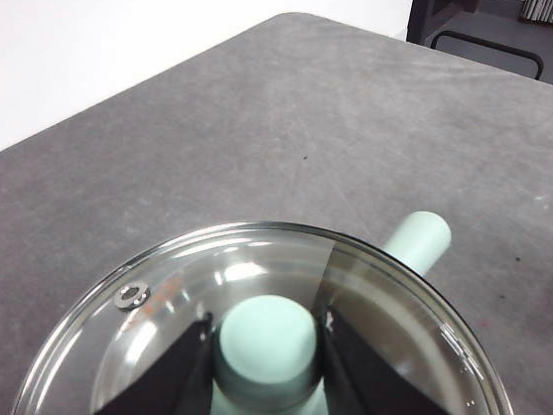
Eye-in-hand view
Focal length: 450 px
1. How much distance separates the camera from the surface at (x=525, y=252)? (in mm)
431 millimetres
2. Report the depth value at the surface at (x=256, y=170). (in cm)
51.0 centimetres
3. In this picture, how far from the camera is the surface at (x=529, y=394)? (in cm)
33.1 centimetres
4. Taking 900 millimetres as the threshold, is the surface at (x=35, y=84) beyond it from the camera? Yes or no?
No
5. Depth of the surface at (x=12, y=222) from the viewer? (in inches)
17.4 inches
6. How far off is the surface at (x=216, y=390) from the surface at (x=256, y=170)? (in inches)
15.7 inches
